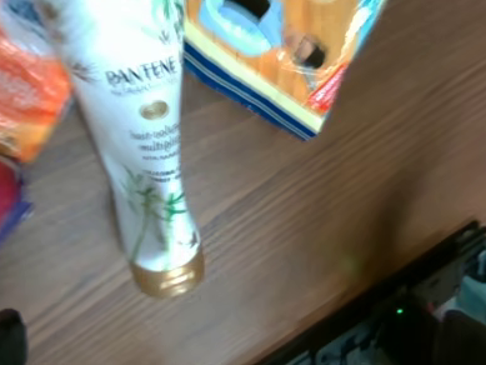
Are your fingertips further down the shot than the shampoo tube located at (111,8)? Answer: Yes
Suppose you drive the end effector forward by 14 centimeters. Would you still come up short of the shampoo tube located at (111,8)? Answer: No
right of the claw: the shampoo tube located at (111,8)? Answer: No
